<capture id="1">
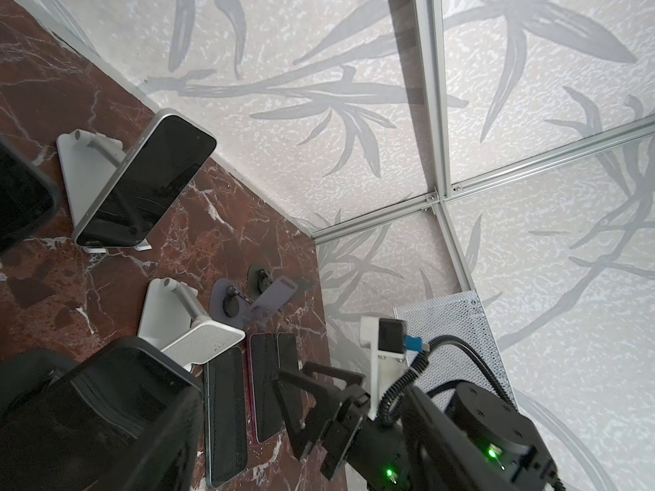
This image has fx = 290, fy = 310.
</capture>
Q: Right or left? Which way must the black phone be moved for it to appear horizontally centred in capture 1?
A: right
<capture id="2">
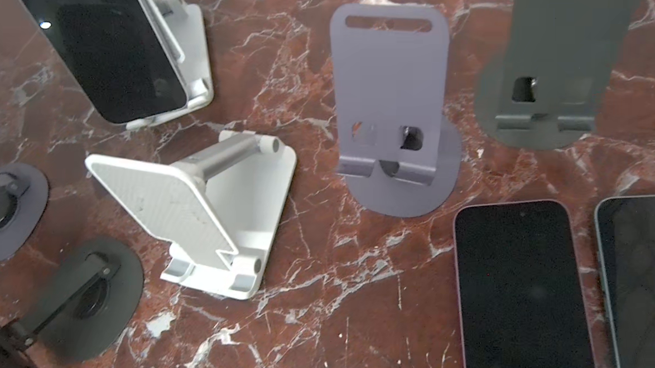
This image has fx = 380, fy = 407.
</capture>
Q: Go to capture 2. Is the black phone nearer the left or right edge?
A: right
